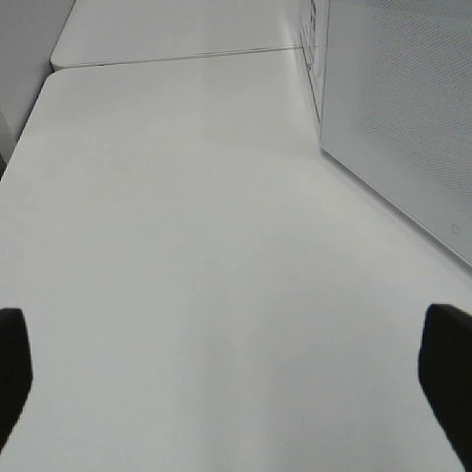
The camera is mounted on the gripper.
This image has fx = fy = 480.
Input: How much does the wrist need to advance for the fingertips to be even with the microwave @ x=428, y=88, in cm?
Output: Close to 27.0 centimeters.
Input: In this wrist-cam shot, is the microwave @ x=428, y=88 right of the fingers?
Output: Yes.
